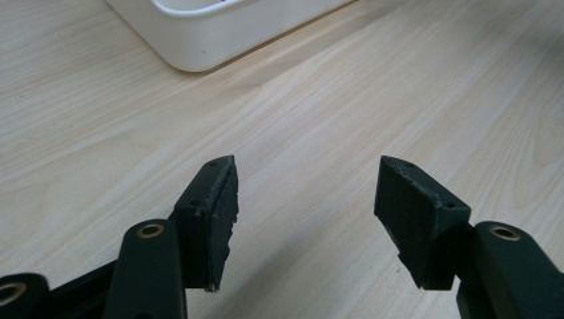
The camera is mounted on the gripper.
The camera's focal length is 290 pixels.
If I'm looking through this camera, how far away is the surface at (184,173)? (in cm) -> 15.9 centimeters.
Please identify which of the surface at (415,258) and the surface at (315,63) is nearest the camera. -> The surface at (415,258).
Report the depth value at the surface at (35,255). (in cm) -> 13.0 centimeters.
Estimate the distance from the camera to the surface at (95,234). (in cm) -> 13.8 centimeters.
How far away from the viewer does the surface at (335,218) sit? (in cm) -> 15.6 centimeters.
how far away is the surface at (406,63) from the camera in this shot
(in cm) -> 23.1 centimeters.
